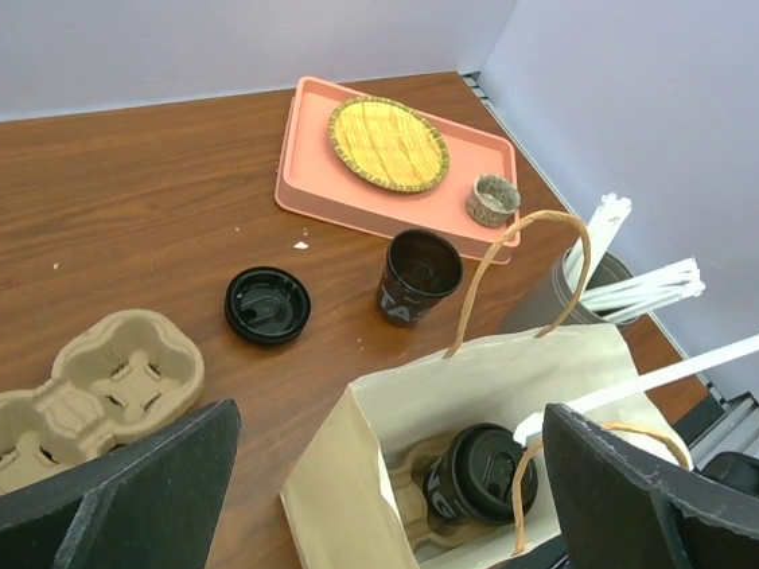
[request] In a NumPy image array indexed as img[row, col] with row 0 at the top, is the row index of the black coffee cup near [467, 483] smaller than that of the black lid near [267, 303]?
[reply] no
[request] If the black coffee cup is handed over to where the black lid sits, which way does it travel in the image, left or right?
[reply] left
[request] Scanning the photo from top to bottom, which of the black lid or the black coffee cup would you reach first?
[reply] the black lid
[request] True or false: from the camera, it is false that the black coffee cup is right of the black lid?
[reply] false
